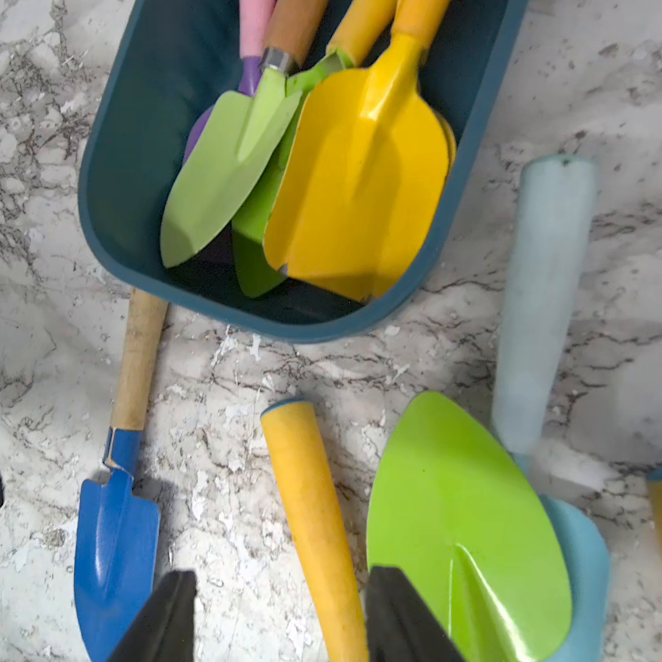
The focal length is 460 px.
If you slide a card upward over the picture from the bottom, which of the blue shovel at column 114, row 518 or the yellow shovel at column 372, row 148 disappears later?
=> the yellow shovel
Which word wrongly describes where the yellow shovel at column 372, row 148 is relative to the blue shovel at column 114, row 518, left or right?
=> left
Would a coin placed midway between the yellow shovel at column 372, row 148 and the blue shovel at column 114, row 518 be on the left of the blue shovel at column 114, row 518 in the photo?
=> no
